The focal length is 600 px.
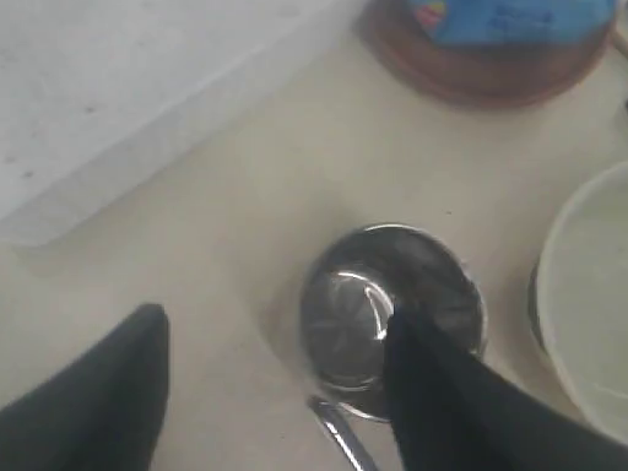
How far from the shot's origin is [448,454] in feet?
0.290

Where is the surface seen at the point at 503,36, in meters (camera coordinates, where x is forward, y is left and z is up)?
(0.295, -0.092, 0.097)

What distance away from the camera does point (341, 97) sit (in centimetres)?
31.7

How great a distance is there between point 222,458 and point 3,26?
22.9cm

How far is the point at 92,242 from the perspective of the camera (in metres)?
0.281

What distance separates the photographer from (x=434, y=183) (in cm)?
31.6

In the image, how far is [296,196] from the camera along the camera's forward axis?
11.87 inches

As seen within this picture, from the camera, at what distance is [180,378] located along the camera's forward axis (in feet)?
0.906

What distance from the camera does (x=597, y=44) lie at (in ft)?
1.078

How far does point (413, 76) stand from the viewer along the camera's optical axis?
31.8 centimetres

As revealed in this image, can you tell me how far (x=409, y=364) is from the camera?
106 mm

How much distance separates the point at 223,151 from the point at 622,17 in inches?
9.71

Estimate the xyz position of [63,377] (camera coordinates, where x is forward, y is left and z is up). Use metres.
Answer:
(0.085, 0.035, -0.020)

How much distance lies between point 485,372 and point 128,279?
218 mm

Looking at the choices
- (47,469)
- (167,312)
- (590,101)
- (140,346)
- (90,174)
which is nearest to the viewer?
(47,469)

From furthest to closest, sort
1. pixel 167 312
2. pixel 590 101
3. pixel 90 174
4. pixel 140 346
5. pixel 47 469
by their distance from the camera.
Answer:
pixel 590 101, pixel 167 312, pixel 90 174, pixel 140 346, pixel 47 469

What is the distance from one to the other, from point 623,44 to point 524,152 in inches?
3.62

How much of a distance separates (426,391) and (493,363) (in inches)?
8.61

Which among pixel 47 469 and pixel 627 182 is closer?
pixel 47 469

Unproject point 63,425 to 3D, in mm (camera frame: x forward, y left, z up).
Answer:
(71, 29, -22)

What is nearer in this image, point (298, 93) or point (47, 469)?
point (47, 469)

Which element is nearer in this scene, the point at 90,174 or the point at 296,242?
the point at 90,174

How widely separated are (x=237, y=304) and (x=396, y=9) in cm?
17.3
